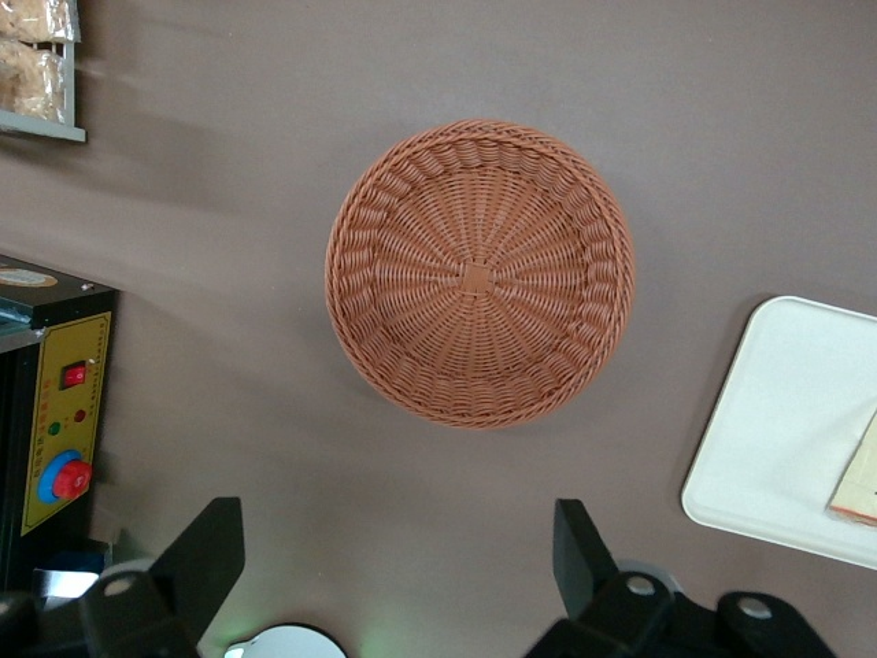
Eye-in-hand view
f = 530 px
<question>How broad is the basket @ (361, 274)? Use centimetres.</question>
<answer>approx. 29.0 centimetres</answer>
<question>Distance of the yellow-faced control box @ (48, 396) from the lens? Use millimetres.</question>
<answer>approx. 525 millimetres</answer>
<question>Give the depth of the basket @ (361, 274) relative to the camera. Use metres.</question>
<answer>approx. 0.542 metres</answer>
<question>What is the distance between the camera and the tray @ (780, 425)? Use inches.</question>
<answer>approx. 22.3 inches</answer>
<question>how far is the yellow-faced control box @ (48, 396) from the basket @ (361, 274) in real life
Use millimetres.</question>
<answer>approx. 333 millimetres</answer>
